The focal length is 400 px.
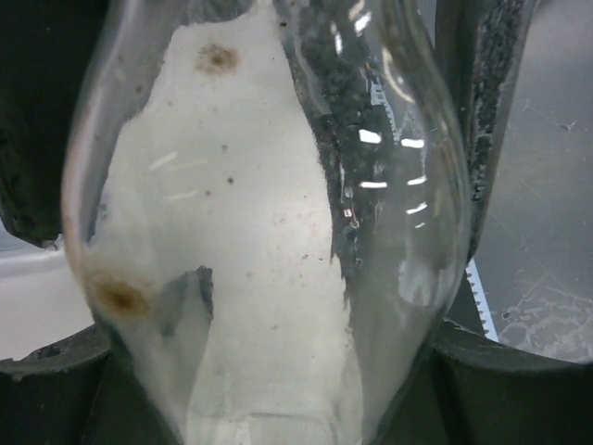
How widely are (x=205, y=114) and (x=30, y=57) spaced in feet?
0.143

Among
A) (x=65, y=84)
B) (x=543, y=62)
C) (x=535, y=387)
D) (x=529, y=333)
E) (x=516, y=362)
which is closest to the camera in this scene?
(x=535, y=387)

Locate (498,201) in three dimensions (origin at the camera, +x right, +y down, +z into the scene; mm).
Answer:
(242, -25, 489)

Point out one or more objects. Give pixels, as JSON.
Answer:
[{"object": "bottle", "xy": [271, 232]}]

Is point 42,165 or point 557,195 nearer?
point 42,165

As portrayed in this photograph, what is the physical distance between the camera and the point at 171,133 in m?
0.072

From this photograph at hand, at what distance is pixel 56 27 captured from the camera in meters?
0.087

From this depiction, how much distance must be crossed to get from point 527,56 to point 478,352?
59.4 centimetres

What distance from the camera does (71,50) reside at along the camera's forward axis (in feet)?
0.301

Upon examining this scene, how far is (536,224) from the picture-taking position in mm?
487

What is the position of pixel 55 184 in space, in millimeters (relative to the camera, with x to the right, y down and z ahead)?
(-56, -9, 90)

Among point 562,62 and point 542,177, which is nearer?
point 542,177

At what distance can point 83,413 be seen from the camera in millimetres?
56

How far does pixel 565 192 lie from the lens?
49.9cm

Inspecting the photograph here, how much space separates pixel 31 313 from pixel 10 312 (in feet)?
0.073

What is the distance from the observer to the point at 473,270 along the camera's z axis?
47.0 centimetres

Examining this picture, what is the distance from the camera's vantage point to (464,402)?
0.058 metres
